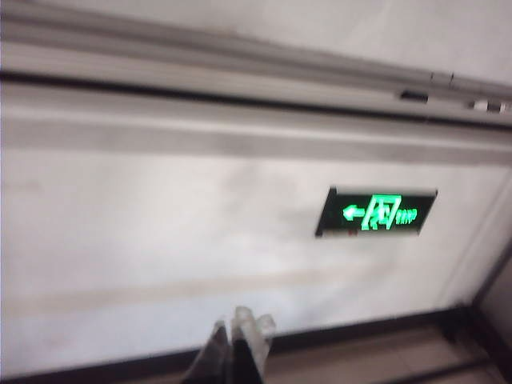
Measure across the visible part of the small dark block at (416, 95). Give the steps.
Real size ≈ 3.5 cm
Endpoints: (400, 93), (427, 98)
Apparent size = √((427 − 400)² + (98 − 93)²) = 27 px
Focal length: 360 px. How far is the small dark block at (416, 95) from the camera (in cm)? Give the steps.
Distance = focal length × real size ÷ apparent size = 360 × 3.5 ÷ 27 = 46.7 cm
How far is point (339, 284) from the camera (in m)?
1.20
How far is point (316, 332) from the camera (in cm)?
130.0
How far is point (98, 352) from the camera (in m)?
0.99
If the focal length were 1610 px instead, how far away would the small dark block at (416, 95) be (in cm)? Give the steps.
Distance = focal length × real size ÷ apparent size = 1610 × 3.5 ÷ 27 = 208.7 cm
